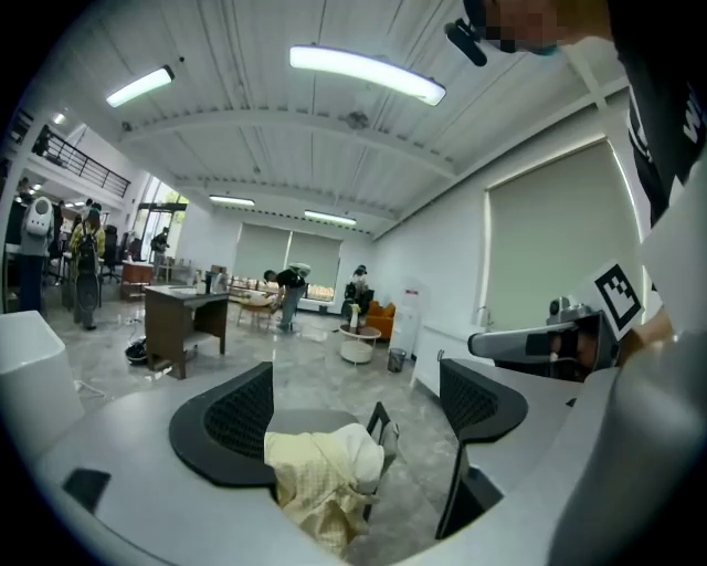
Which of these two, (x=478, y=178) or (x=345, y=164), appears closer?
(x=478, y=178)

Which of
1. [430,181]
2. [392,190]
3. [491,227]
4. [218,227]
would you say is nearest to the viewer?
[491,227]

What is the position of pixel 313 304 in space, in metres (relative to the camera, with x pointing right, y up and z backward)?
(-1.381, -0.706, -4.949)

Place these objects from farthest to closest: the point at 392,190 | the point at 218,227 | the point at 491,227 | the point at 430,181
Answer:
the point at 218,227 > the point at 392,190 > the point at 430,181 > the point at 491,227

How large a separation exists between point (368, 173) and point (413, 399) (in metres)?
3.171

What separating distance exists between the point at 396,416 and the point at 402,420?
7.4 centimetres

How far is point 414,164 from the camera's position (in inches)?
80.97

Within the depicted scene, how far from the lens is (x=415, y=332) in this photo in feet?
8.550

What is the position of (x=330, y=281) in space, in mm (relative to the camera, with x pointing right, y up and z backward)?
(-806, 1, -4799)

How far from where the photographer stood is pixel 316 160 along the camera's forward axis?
226.6cm

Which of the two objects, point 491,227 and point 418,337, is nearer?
point 491,227

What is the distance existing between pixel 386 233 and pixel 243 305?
12.824 feet

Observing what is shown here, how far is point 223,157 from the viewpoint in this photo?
6.687 feet

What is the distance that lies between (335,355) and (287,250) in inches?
129.56

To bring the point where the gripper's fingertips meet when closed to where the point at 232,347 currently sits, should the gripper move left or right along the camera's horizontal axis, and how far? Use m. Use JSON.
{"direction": "left", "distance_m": 1.661}

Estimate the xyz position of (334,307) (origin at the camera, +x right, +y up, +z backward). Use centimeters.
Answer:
(-72.8, -79.1, -490.1)

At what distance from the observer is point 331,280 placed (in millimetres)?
4806

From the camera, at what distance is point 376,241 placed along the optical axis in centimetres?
509.1

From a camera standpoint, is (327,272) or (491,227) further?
(327,272)

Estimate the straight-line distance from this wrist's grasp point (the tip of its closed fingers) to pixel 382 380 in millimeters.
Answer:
2022

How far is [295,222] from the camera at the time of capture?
444.3 cm

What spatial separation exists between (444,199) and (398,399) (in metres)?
2.917

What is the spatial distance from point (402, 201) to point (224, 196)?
13.005 feet

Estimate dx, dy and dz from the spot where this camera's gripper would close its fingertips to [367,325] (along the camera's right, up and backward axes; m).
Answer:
(0.157, -0.794, -3.022)

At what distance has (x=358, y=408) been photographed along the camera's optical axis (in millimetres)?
1247

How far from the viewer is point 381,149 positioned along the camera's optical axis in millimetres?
1662

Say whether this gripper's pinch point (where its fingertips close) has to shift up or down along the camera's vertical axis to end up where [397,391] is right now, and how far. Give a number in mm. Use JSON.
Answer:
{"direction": "down", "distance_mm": 1130}
